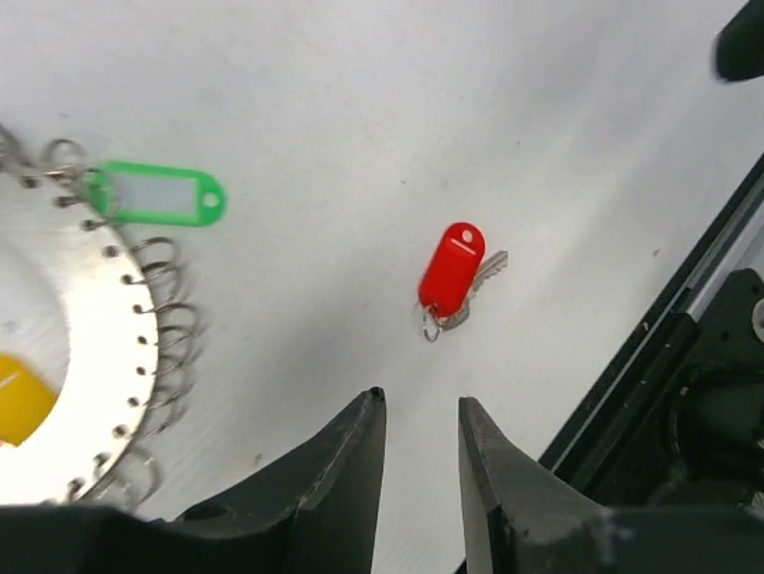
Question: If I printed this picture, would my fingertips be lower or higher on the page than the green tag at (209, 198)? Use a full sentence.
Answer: In the picture, the fingertips appear lower than the green tag at (209, 198).

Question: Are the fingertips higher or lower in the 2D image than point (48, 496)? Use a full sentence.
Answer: In the 2D image, the fingertips appear higher than point (48, 496).

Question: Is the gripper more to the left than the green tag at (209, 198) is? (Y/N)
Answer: N

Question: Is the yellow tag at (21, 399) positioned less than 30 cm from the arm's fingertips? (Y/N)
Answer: Y

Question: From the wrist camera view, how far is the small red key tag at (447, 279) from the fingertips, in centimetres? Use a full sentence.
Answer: The separation between the fingertips and the small red key tag at (447, 279) measures 11.7 cm.

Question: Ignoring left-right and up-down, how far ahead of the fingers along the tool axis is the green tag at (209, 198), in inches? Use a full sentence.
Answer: Only counting the approach direction, the green tag at (209, 198) is forward of the fingertip plane by 4.0 in.

